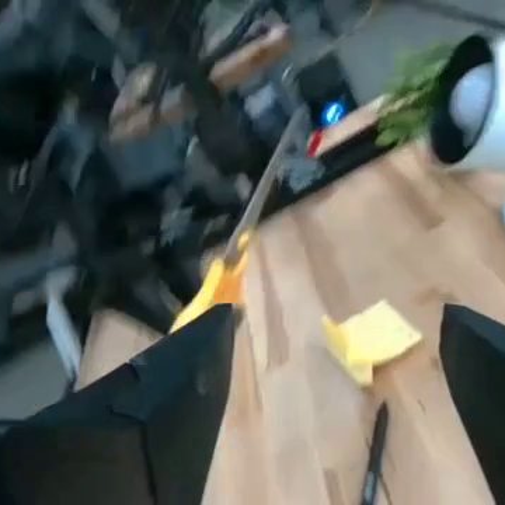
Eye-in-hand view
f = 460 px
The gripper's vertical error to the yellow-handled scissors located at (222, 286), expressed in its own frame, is 6.2 centimeters down.
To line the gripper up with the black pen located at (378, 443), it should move 5.0 centimeters right and 22.3 centimeters down.
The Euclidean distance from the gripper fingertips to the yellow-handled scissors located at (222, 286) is 17.4 centimeters.
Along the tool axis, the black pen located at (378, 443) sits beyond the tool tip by 19.4 centimeters.
